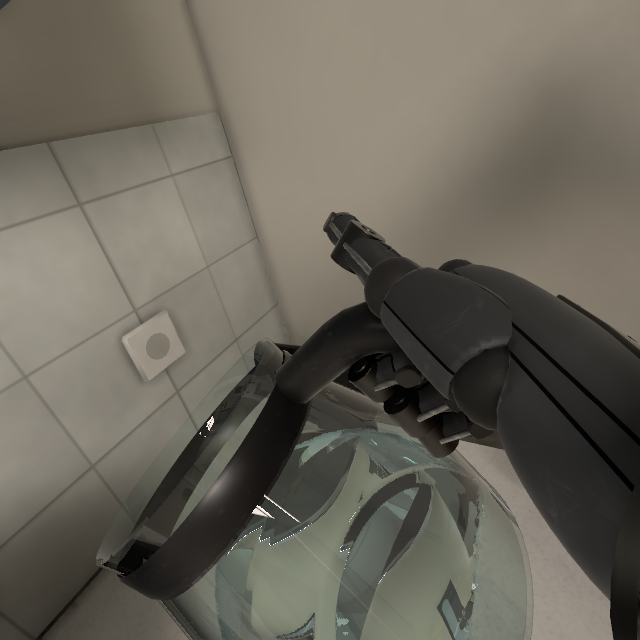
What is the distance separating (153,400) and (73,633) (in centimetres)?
28.4

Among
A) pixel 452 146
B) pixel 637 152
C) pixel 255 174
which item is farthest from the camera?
pixel 255 174

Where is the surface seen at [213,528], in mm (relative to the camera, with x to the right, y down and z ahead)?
(-30, 60, 107)

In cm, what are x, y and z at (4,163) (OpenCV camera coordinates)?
(-33.0, -16.4, 39.0)

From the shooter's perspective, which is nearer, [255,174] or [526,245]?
[526,245]

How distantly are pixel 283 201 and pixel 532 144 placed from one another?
1.284 ft

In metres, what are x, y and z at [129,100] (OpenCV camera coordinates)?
(-0.258, -0.297, 0.505)

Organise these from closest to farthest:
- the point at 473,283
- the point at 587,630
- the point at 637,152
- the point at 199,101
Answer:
the point at 473,283, the point at 587,630, the point at 637,152, the point at 199,101

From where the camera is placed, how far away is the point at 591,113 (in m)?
0.419

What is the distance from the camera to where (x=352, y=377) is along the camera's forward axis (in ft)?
0.390

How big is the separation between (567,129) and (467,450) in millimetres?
436

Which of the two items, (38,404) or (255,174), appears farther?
(255,174)

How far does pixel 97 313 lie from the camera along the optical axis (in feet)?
1.580

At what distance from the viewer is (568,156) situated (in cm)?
44.8

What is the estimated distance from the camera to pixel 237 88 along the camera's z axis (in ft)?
1.977

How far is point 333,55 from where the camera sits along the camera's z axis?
20.14 inches

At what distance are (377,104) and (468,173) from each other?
15.8cm

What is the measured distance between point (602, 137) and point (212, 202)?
545mm

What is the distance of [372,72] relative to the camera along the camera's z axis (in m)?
0.500

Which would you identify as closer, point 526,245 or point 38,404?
point 38,404

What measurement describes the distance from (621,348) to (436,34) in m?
0.523

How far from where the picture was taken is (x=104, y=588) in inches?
19.30

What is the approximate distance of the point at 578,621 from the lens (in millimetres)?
359
